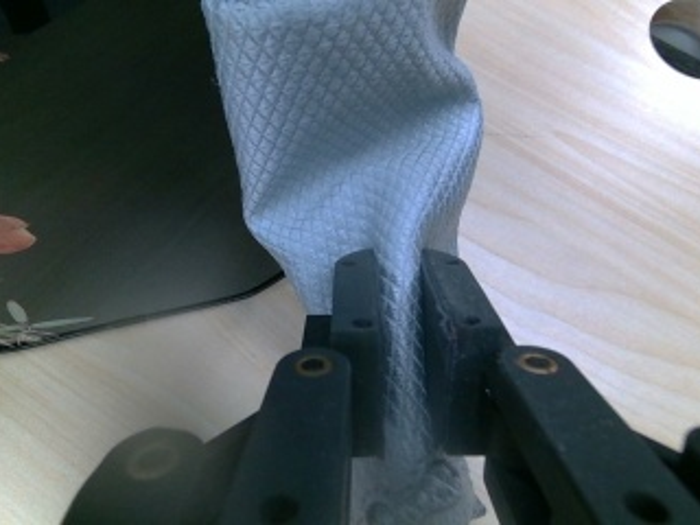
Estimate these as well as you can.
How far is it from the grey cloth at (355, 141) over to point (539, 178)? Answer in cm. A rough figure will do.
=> 14
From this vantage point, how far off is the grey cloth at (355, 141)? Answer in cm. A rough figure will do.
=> 11
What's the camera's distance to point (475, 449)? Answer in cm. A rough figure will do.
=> 8
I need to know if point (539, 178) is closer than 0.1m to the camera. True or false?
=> false
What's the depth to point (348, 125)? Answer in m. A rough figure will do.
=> 0.10
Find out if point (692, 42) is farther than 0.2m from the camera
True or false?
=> true
